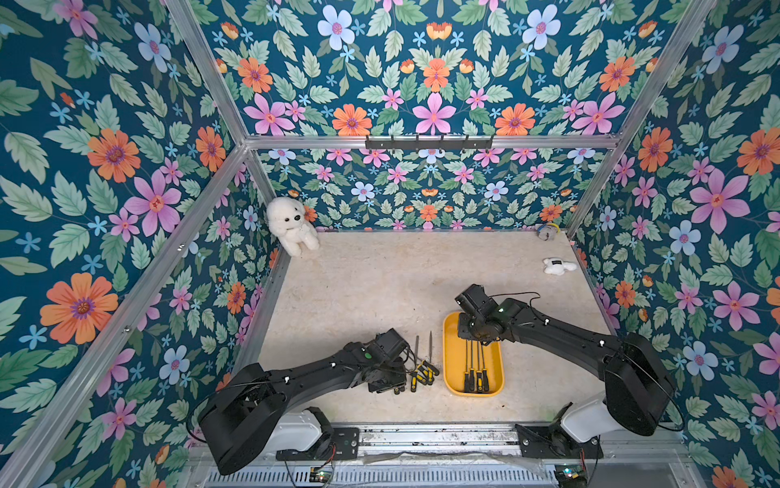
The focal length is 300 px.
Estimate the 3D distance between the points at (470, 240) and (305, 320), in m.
0.691
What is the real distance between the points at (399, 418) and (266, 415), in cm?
46.7
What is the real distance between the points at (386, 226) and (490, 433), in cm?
82.1
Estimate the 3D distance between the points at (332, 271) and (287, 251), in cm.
19.8
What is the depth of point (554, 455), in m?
0.731
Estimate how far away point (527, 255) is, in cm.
115.6
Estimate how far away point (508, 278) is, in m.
1.087
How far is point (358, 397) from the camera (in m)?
0.834
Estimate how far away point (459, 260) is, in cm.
114.1
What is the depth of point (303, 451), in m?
0.613
